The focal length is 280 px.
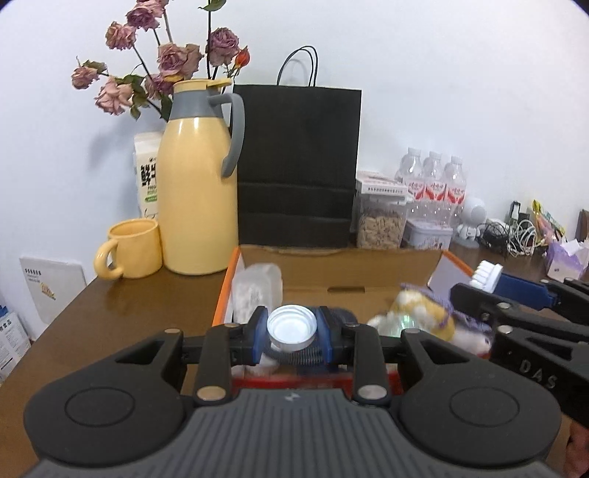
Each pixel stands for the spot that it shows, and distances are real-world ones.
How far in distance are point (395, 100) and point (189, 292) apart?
0.605m

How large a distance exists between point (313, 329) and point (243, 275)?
0.159 metres

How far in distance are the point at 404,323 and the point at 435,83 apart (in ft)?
2.099

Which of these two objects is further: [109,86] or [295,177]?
[295,177]

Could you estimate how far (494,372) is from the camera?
56 mm

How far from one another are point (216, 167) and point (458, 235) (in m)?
0.634

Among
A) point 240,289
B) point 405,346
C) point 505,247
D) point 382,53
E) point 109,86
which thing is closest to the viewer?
point 405,346

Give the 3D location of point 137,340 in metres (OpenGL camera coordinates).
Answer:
(-0.188, -0.114, -0.279)

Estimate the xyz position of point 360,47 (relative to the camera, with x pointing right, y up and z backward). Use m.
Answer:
(0.157, 0.468, -0.512)

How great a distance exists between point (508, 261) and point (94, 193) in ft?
3.773

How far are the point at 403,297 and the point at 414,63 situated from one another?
1.916 ft

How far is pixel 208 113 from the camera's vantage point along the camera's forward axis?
1.214 ft

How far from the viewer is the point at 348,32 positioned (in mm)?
496

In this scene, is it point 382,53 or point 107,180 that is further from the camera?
point 107,180

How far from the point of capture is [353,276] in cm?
40.9

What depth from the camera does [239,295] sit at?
0.905 ft

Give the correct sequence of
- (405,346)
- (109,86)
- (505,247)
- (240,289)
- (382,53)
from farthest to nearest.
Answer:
(505,247) → (382,53) → (109,86) → (240,289) → (405,346)

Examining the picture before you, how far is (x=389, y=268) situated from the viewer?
408mm

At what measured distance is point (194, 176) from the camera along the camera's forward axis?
0.380 meters

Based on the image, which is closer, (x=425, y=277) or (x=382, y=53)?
(x=425, y=277)

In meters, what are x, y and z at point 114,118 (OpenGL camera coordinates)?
(-0.475, 0.339, -0.560)

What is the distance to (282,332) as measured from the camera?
0.127 meters

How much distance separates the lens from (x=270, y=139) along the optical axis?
0.506 metres
